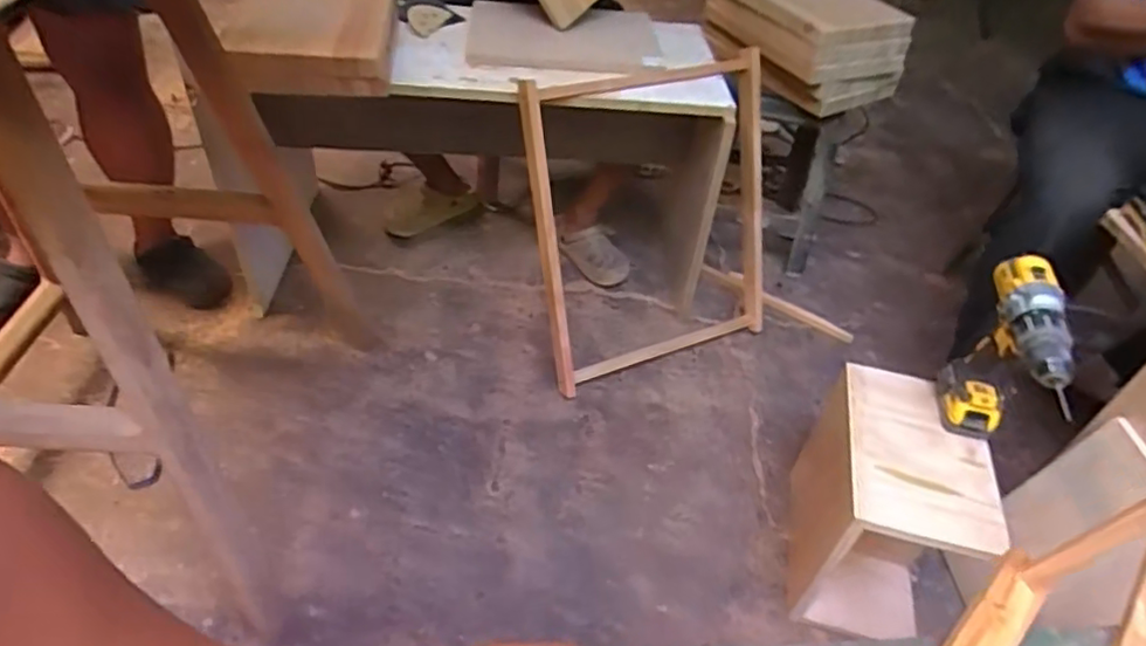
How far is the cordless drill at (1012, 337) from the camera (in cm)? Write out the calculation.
Endpoints: (995, 266), (995, 431)
Physical span ≈ 21.2 cm
Span in the image = 431 - 266 = 165 px
Focal length ≈ 680 px
Depth = focal length · physical span / span in the image = 680 · 21.2 / 165 = 87.4 cm
